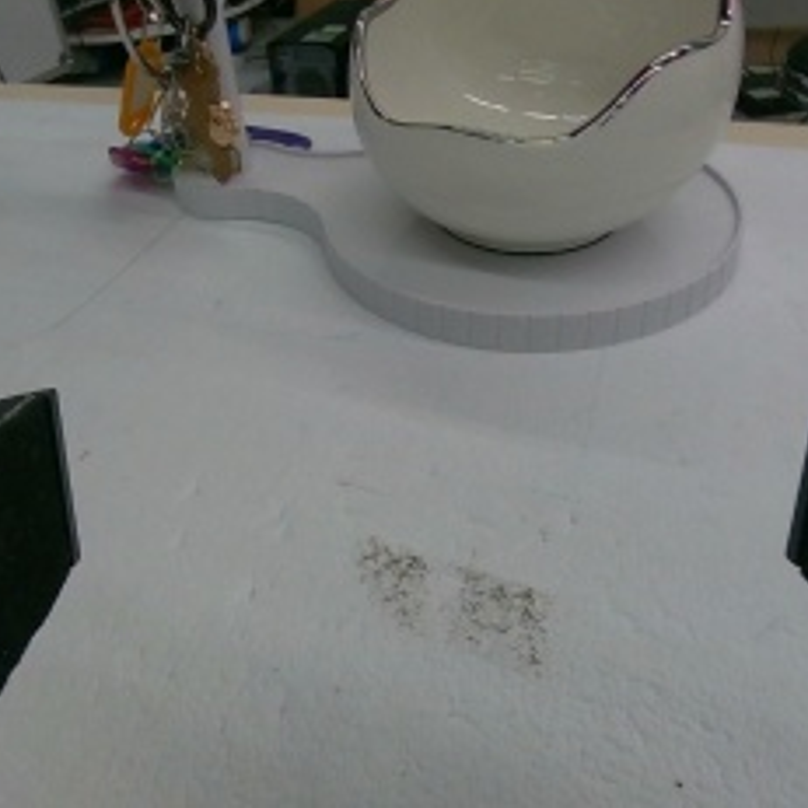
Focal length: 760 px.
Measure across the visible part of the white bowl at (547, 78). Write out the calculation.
Actual span ≈ 12.2 cm
Edge pixels: (355, 110), (729, 110)
Span in pixels = 729 − 355 = 374 px
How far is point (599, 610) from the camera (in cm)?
18.4
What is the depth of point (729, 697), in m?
0.17
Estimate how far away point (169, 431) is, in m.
0.25
